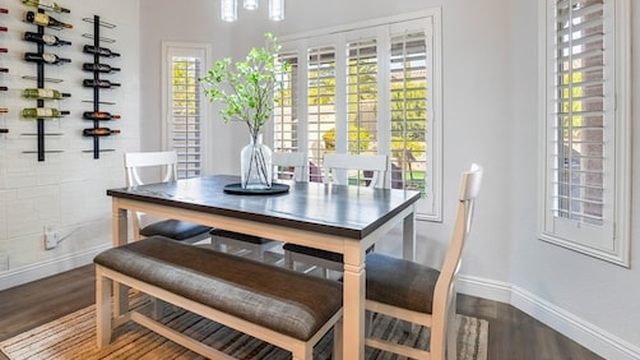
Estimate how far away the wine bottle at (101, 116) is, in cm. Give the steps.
Edge pixels: (82, 116), (120, 116)
Actual span: about 34.0 cm
Apparent span = 120 - 82 = 38 px
Focal length: about 360 px
Distance = focal length * actual span / apparent span = 360 * 34.0 / 38 = 322.1 cm
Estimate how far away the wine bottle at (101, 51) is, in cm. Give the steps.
Edge pixels: (82, 48), (120, 54)
Actual span: about 33.8 cm
Apparent span = sqrt((120 - 82)^2 + (54 - 48)^2) = 38 px
Distance = focal length * actual span / apparent span = 360 * 33.8 / 38 = 320.2 cm
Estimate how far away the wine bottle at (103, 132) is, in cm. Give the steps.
Edge pixels: (82, 132), (120, 131)
Actual span: about 33.7 cm
Apparent span = sqrt((120 - 82)^2 + (132 - 131)^2) = 38 px
Distance = focal length * actual span / apparent span = 360 * 33.7 / 38 = 319.3 cm
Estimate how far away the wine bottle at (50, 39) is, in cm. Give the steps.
Edge pixels: (23, 36), (71, 43)
Actual span: about 38.0 cm
Apparent span = sqrt((71 - 23)^2 + (43 - 36)^2) = 49 px
Distance = focal length * actual span / apparent span = 360 * 38.0 / 49 = 279.2 cm
